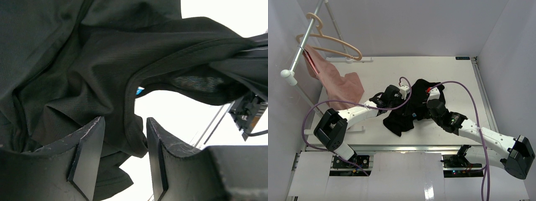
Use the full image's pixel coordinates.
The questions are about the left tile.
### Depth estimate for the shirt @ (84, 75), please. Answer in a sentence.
The range from the camera to the shirt @ (84, 75) is 5 inches.

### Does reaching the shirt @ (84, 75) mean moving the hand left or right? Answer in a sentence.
Relative to my fingers, the shirt @ (84, 75) is on my left.

